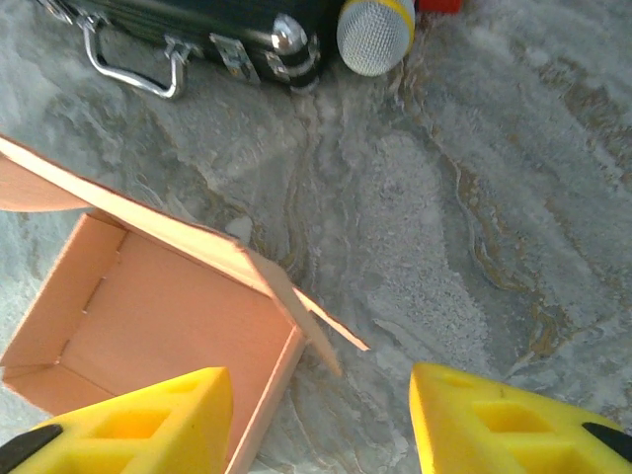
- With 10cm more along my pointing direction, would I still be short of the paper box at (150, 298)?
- Yes
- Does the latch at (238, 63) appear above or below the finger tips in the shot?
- Above
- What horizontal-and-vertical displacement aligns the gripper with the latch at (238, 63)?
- 5.5cm to the left / 6.8cm up
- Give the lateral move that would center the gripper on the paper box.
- 11.3cm to the left
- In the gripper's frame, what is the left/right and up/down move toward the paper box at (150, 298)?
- 11.3cm to the left / 7.6cm down
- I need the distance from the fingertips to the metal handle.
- 35.3cm
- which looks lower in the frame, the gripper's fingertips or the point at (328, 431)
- The point at (328, 431)
